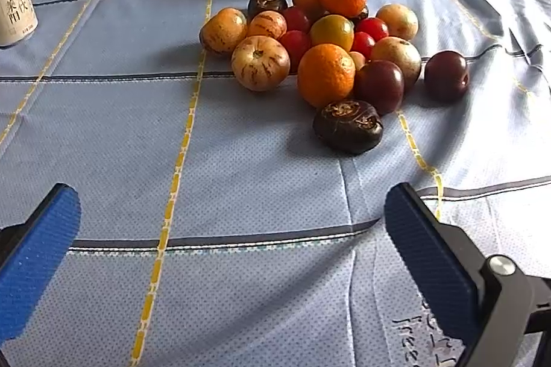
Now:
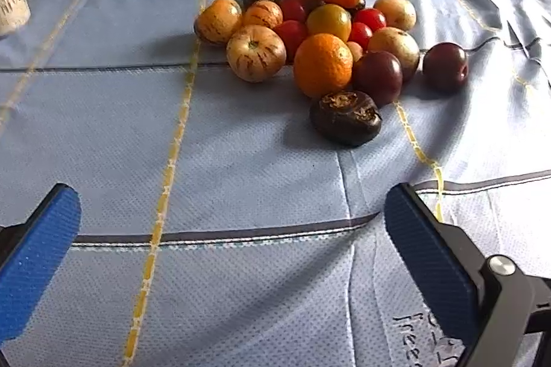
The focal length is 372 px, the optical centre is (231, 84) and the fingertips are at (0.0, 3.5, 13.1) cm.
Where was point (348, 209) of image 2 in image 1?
[350, 215]
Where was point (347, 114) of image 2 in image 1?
[350, 123]
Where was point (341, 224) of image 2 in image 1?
[342, 230]
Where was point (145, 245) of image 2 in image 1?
[152, 250]
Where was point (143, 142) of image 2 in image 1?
[149, 149]
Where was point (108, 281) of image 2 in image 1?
[114, 284]
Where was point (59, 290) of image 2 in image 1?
[63, 292]
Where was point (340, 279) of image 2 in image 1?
[341, 282]
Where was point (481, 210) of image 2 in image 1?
[480, 215]
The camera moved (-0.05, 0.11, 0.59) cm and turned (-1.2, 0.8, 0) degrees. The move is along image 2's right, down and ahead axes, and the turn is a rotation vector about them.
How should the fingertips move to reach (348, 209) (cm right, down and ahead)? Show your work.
In image 1: (350, 215)
Lens distortion: too large to triangulate
Depth ≈ 18.5 cm
Right of the camera ≈ 6.3 cm
Down from the camera ≈ 6.7 cm
Offset = (right, down, depth) - fingertips = (6.3, 6.7, 18.5) - (0.0, 3.5, 13.1) = (6.3, 3.2, 5.4) cm
If I closed now, would that point be between the fingertips? no
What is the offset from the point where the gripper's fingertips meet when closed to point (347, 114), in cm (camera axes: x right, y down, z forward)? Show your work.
In image 1: (350, 123)
Lens distortion: small
Corrected for the turn = (350, 123) rotated by (1.2, -0.8, 0) degrees = (344, 115)
Shift in x = 344 - 347 = -3 px, too small to triangulate
Depth ≈ 22.3 cm
Right of the camera ≈ 7.2 cm
Down from the camera ≈ 1.9 cm
Offset = (right, down, depth) - fingertips = (7.2, 1.9, 22.3) - (0.0, 3.5, 13.1) = (7.2, -1.6, 9.2) cm
If I closed now, would that point be between the fingertips? no
